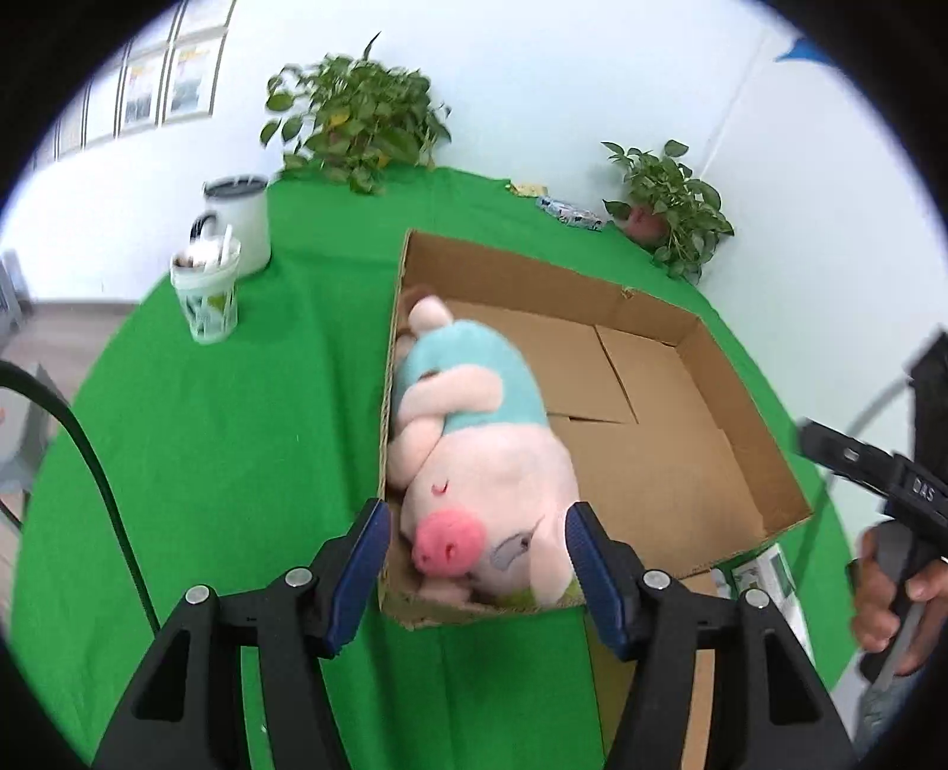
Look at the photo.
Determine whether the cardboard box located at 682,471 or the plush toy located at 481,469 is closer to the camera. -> The plush toy is nearer the lens.
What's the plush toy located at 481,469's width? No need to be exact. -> Something like 10 centimeters.
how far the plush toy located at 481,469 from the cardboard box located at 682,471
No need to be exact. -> Best guess: 27 centimeters.
